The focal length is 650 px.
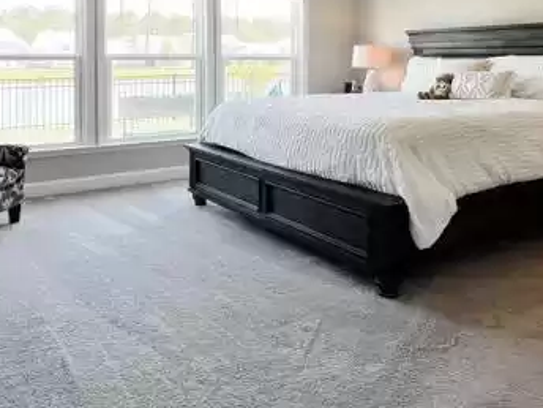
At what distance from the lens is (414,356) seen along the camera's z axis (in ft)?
8.53

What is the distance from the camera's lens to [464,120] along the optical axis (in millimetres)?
3606

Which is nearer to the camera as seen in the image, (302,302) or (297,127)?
(302,302)

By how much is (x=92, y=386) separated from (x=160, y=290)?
100 cm

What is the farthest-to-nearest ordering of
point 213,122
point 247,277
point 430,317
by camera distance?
1. point 213,122
2. point 247,277
3. point 430,317

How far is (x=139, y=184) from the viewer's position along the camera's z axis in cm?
614

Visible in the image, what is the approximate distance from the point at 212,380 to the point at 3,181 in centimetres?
270

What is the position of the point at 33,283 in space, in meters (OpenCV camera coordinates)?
(-1.22, 0.40, 3.50)

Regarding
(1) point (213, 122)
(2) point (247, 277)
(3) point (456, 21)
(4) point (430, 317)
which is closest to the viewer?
(4) point (430, 317)

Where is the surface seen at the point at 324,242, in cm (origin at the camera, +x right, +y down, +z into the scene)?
(30, 21, 363)

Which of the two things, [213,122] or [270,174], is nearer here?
[270,174]

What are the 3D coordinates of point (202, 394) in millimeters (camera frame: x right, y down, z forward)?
(-231, 649, 2341)

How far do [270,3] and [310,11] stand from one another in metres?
0.46

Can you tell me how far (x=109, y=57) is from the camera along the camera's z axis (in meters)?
5.88

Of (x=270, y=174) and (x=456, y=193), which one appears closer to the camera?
(x=456, y=193)

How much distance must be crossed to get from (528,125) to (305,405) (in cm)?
244

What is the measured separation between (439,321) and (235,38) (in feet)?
14.5

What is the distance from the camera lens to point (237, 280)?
3517 millimetres

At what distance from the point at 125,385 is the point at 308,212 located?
5.40ft

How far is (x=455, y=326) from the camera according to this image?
9.44ft

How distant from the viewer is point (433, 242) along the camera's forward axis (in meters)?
3.30

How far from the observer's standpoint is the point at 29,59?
5.56m

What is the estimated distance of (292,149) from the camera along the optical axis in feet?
12.9
